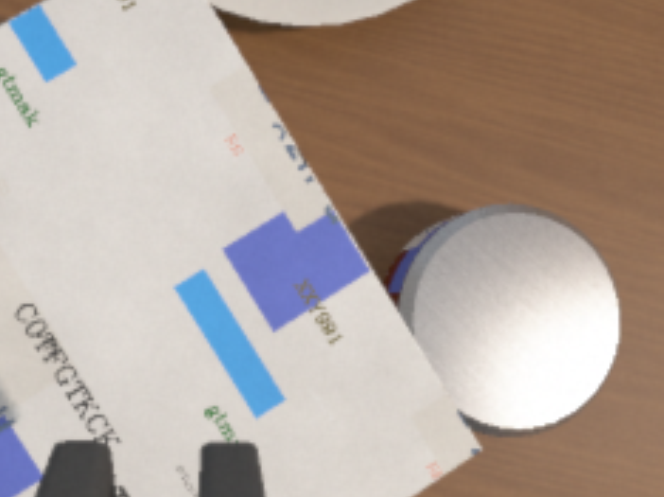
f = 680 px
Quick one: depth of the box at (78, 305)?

16.2 centimeters.

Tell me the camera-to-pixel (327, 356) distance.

17.5 centimeters.

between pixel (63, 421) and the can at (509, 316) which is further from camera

The can at (509, 316).

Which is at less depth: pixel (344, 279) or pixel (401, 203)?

Pixel (344, 279).

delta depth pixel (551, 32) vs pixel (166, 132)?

13.7 centimeters.

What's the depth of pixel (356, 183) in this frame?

28.2 centimeters.

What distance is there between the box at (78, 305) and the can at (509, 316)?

15.5 centimeters.

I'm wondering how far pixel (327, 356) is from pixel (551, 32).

19.8 centimeters.

